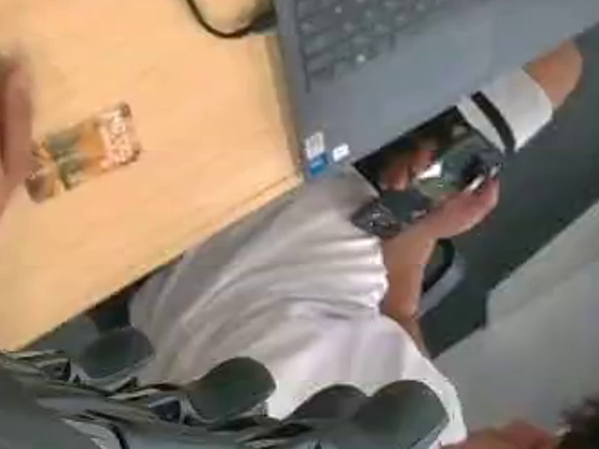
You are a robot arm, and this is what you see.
**I want to know how far the spot at pixel (194, 185) is from the camera.
A. 621 mm
B. 344 mm**
A

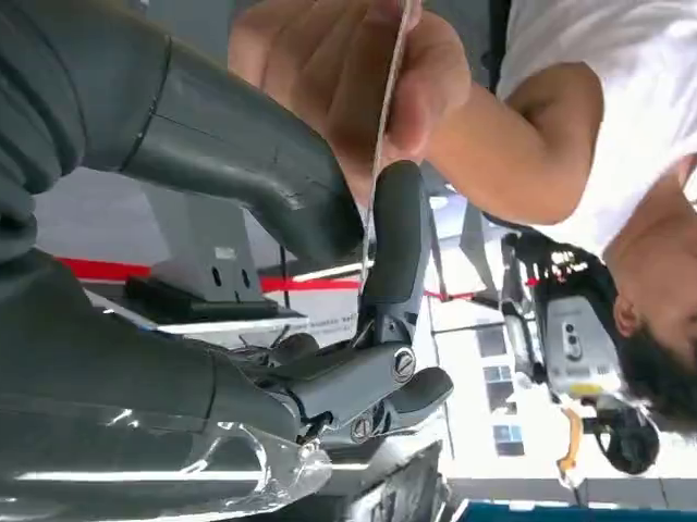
**I want to know how far the spot at pixel (592, 425) is from the camera.
A. 1579 mm
B. 3388 mm
C. 7269 mm**
A

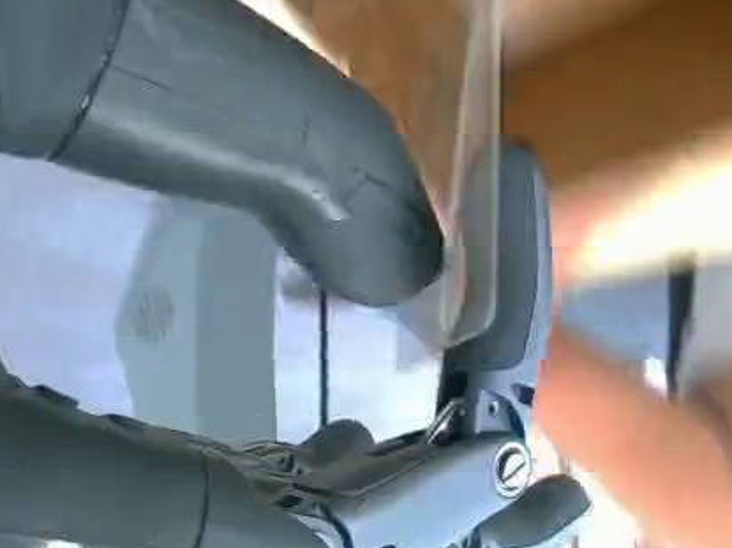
**I want to know how far the spot at pixel (545, 99) is from the camera.
A. 671 mm
B. 388 mm
C. 225 mm**
C

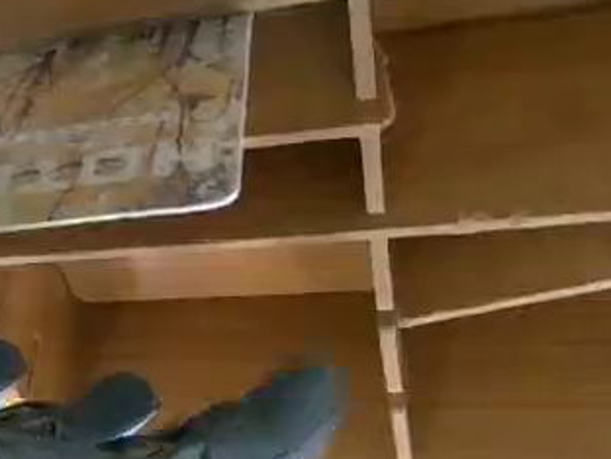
**I want to know how far the spot at pixel (447, 6) is from the camera.
A. 197 mm
B. 831 mm
C. 404 mm
D. 96 mm**
A

